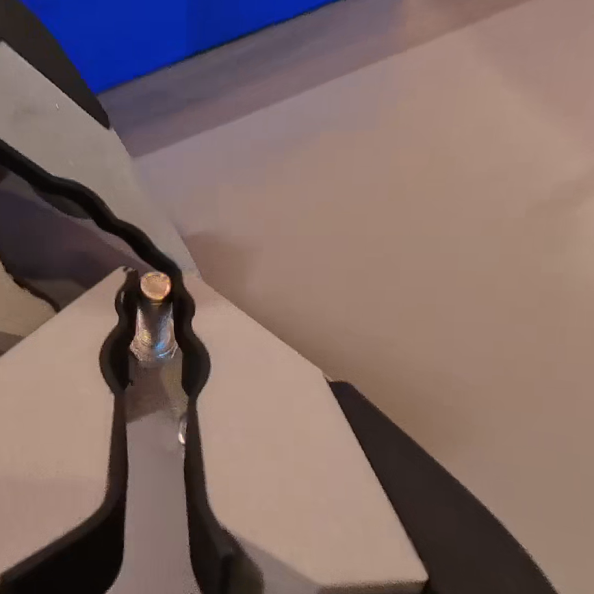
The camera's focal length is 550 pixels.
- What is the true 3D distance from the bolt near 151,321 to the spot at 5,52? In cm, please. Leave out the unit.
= 9.3
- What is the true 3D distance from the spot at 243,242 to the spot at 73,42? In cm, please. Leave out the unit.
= 13.3
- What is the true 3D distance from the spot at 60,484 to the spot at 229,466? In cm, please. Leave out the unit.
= 2.4
